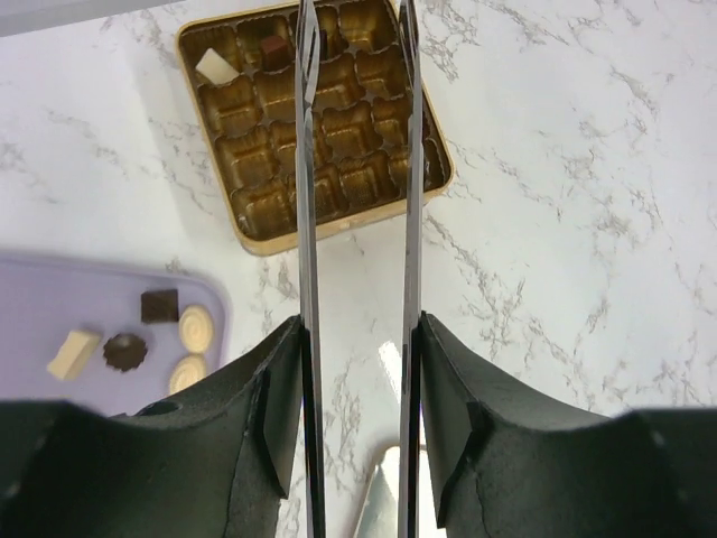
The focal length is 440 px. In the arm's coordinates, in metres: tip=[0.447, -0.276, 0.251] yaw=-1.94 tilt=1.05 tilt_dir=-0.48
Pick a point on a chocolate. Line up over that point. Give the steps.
Chocolate: pixel (160, 305)
Where the gripper would land: (313, 336)
Gap right in the image ≈ -0.121 m
Gap up in the image ≈ 0.024 m
Image right, in the arm's axes = (cos(yaw), sin(yaw)) = (cos(-1.94), sin(-1.94)) = (-0.361, -0.933)
Image up, in the arm's axes = (-sin(yaw), cos(yaw)) = (0.933, -0.361)
Move = gap right * image right + gap up * image up = -0.121 * (-0.361, -0.933) + 0.024 * (0.933, -0.361) = (0.066, 0.104) m
New position = tip + move = (0.447, -0.276) + (0.066, 0.104) = (0.513, -0.172) m
Length of the move = sqrt(0.066^2 + 0.104^2) = 0.123 m
Lined up before the move (within 0.02 m)? 0.123 >= 0.02, so no
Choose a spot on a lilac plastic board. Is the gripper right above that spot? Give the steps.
Lilac plastic board: pixel (50, 297)
Where the gripper would land: (313, 336)
Gap right in the image ≈ -0.206 m
Gap up in the image ≈ 0.031 m
Image right, in the arm's axes = (cos(yaw), sin(yaw)) = (cos(-1.94), sin(-1.94)) = (-0.361, -0.933)
Image up, in the arm's axes = (-sin(yaw), cos(yaw)) = (0.933, -0.361)
Move = gap right * image right + gap up * image up = -0.206 * (-0.361, -0.933) + 0.031 * (0.933, -0.361) = (0.103, 0.181) m
New position = tip + move = (0.447, -0.276) + (0.103, 0.181) = (0.550, -0.095) m
Length of the move = sqrt(0.103^2 + 0.181^2) = 0.208 m
Lined up (within 0.02 m)? 0.208 >= 0.02, so no
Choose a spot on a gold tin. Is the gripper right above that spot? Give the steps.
Gold tin: pixel (362, 105)
Where the gripper would land: (313, 336)
Gap right in the image ≈ 0.033 m
Gap up in the image ≈ 0.186 m
Image right, in the arm's axes = (cos(yaw), sin(yaw)) = (cos(-1.94), sin(-1.94)) = (-0.361, -0.933)
Image up, in the arm's axes = (-sin(yaw), cos(yaw)) = (0.933, -0.361)
Move = gap right * image right + gap up * image up = 0.033 * (-0.361, -0.933) + 0.186 * (0.933, -0.361) = (0.162, -0.098) m
New position = tip + move = (0.447, -0.276) + (0.162, -0.098) = (0.609, -0.374) m
Length of the move = sqrt(0.162^2 + (-0.098)^2) = 0.189 m
Lined up (within 0.02 m)? 0.189 >= 0.02, so no
